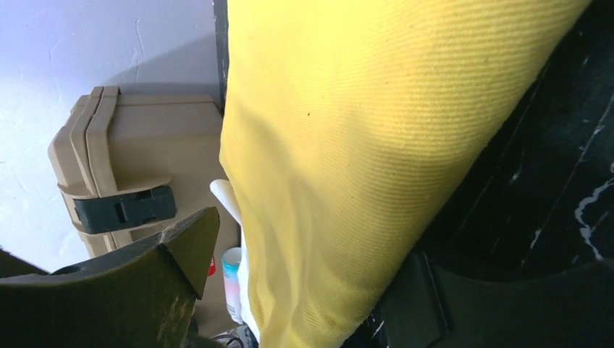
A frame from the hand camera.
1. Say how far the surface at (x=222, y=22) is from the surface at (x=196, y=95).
6.1 inches
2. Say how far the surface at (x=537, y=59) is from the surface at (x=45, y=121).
25.0 inches
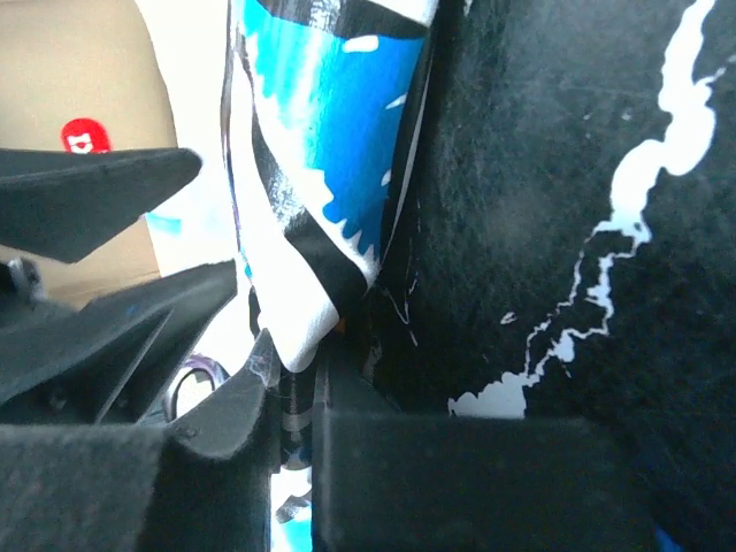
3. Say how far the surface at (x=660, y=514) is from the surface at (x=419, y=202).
2.5 inches
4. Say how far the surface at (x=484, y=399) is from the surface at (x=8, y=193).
6.3 inches
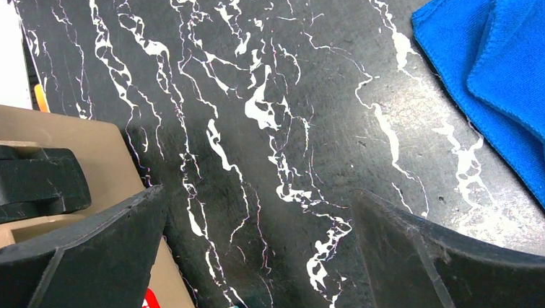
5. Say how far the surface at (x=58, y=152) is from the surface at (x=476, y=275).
9.9 inches
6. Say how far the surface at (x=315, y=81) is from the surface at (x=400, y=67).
2.6 inches
